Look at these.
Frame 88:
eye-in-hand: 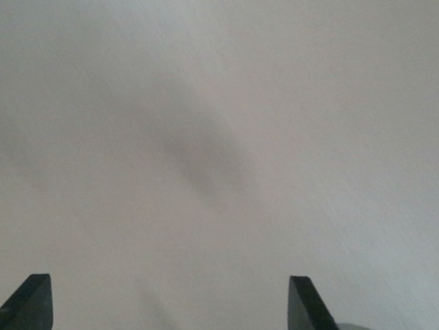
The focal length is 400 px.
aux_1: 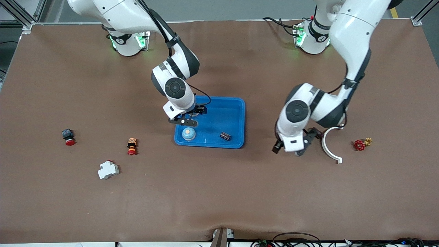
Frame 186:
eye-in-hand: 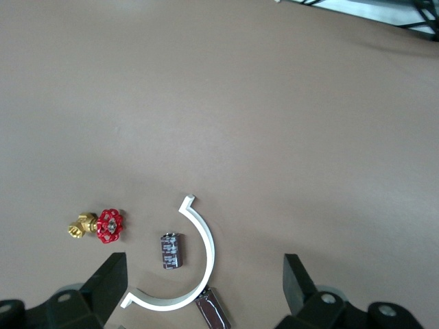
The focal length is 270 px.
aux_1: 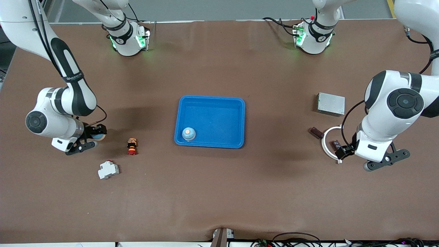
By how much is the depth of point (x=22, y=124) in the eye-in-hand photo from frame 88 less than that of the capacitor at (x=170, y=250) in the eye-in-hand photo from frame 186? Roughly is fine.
160 mm
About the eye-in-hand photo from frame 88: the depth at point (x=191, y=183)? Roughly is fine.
230 mm
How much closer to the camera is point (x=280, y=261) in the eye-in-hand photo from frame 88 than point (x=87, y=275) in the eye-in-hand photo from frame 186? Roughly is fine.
200 mm
